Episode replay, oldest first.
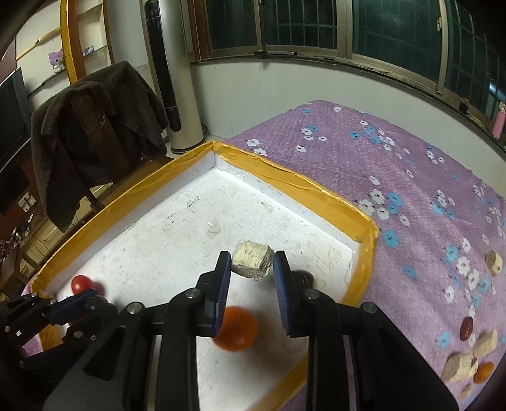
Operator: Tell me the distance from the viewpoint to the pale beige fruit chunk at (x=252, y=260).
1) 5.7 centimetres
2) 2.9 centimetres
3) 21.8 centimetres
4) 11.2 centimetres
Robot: 4)
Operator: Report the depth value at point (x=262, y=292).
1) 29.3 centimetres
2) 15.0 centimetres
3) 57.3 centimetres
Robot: 2)
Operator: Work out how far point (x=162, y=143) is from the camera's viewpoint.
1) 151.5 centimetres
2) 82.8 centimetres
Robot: 2)
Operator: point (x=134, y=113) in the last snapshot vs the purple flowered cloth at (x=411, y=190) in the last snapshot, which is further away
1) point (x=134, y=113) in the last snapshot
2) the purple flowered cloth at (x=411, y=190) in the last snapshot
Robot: 1)
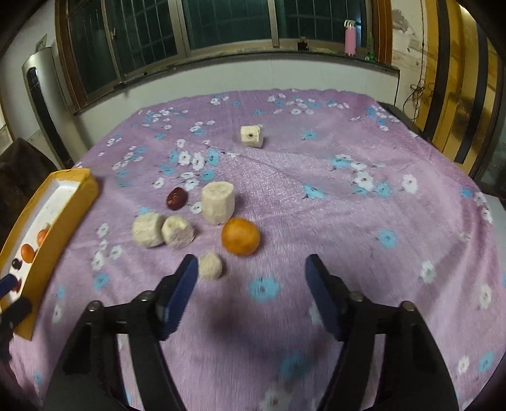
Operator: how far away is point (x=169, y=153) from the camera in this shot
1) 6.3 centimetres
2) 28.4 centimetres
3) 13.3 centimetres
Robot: 2)
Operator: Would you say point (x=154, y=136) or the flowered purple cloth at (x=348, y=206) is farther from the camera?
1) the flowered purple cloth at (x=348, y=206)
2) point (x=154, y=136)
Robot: 2)
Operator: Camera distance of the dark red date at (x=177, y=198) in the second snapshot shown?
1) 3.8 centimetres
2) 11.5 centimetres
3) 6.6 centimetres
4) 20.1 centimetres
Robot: 4)
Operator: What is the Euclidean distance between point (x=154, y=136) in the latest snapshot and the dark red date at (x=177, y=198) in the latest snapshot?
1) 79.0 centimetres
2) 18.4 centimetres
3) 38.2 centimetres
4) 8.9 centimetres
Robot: 2)
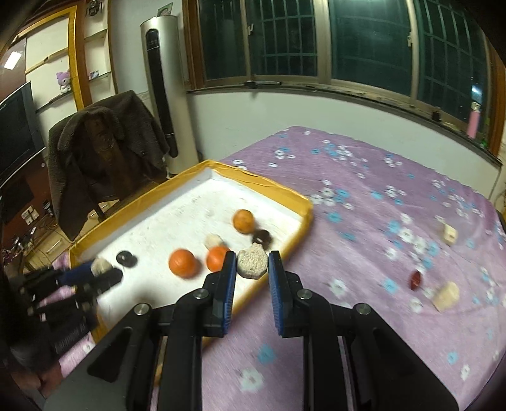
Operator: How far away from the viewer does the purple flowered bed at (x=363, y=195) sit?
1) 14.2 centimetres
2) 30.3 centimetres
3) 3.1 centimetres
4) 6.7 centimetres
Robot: 2)
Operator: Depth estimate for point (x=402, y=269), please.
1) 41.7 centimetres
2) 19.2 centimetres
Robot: 2)
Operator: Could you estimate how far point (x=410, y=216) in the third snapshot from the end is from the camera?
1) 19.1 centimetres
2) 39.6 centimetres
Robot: 1)
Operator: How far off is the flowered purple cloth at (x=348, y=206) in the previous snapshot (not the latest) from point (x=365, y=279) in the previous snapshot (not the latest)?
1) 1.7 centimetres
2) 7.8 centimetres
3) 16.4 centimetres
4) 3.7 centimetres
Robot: 2)
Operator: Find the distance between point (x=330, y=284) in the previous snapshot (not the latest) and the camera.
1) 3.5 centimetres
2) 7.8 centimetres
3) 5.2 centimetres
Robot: 2)
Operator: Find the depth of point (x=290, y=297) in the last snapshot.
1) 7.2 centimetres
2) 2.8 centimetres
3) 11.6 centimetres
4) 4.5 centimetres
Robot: 1)
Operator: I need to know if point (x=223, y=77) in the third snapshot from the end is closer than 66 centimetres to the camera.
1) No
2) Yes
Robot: 1)
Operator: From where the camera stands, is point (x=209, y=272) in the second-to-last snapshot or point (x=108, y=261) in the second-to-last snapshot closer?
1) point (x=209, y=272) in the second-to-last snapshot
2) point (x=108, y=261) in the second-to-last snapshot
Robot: 1)
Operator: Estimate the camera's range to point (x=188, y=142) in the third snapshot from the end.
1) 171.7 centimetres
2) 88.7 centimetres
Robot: 1)
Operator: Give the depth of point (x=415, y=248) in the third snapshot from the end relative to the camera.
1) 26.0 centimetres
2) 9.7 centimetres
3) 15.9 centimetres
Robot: 3)
